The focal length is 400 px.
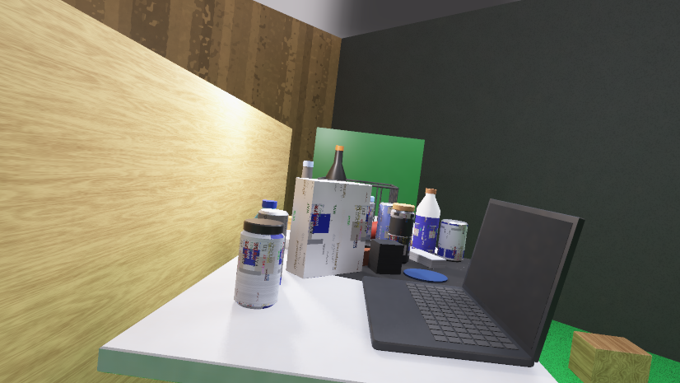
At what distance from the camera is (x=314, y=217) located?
78.1 centimetres

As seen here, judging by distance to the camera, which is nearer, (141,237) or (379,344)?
(379,344)

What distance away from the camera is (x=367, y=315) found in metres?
0.613

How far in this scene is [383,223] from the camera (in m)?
1.164

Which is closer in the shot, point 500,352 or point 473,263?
point 500,352

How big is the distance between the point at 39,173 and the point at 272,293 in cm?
33.7

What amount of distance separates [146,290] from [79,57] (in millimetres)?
455

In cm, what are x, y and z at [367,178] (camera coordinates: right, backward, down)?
(14.0, -202.6, -6.7)

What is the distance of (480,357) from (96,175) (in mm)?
601

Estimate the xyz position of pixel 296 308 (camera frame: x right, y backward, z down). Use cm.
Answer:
(-6.6, -62.4, 18.0)

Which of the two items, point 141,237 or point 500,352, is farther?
point 141,237

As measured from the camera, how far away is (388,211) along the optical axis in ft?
3.804

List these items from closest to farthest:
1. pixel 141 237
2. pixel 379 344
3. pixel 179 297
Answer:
pixel 379 344 → pixel 179 297 → pixel 141 237

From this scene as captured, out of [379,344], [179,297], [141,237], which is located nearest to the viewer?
[379,344]

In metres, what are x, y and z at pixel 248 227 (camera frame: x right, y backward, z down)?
(-0.135, -0.597, 0.053)

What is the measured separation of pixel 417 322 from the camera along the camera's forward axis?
1.921 feet

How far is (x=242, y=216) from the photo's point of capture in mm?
1383

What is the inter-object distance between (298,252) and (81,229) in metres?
0.363

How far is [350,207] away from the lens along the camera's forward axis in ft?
2.757

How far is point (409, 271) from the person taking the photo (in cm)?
92.5

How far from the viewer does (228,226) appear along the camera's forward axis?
1.249 meters

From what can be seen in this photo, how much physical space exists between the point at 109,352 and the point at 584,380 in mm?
2332

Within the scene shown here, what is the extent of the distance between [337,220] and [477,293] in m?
0.301
